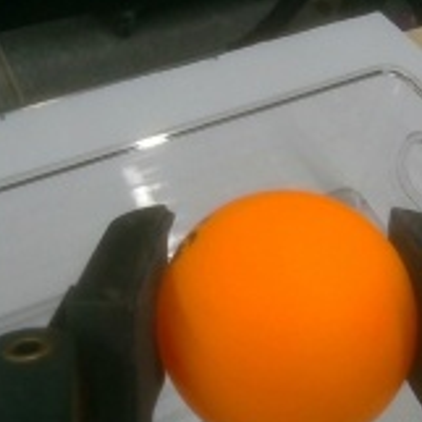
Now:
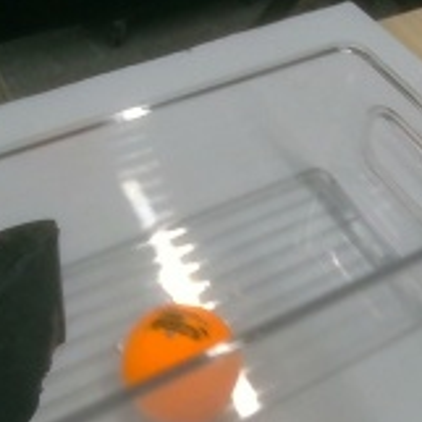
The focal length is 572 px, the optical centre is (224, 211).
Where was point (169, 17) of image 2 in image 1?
[178, 8]
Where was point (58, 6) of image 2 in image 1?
out of view
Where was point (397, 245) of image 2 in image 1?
out of view
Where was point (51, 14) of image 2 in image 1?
[60, 2]
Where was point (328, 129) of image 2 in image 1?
[363, 150]
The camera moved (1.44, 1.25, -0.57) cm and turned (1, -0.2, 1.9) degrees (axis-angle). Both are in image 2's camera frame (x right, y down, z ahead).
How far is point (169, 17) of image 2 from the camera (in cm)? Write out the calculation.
Match in image 1: (178, 8)
Lens distortion: small
Without the rotation = (178, 8) rotated by (-1, 0.2, -1.9) degrees = (174, 21)
Disparity in x = 174 - 169 = 5 px, too small to triangulate
Depth by eye ≈ 145.6 cm
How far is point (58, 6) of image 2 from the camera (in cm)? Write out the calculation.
Match in image 1: out of view, so can't triangulate
Depth by eye ≈ 123.5 cm
